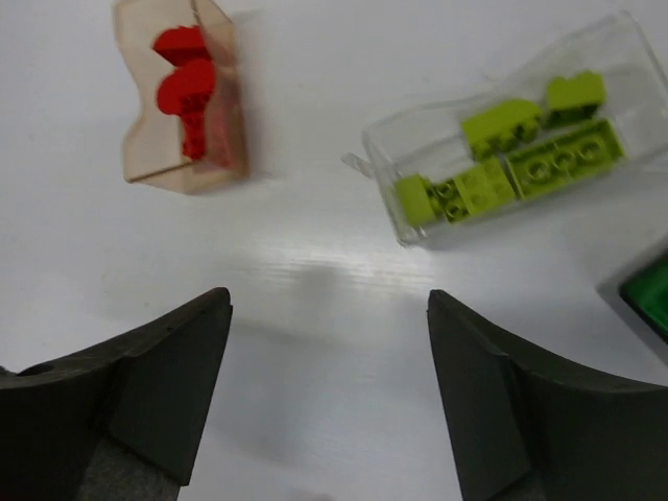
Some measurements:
Estimate the camera's range to the green lego at (652, 297). (in cm) around 20.5 centimetres
Where does the green lego at (652, 297) sit, left or right, with respect to the gripper? right
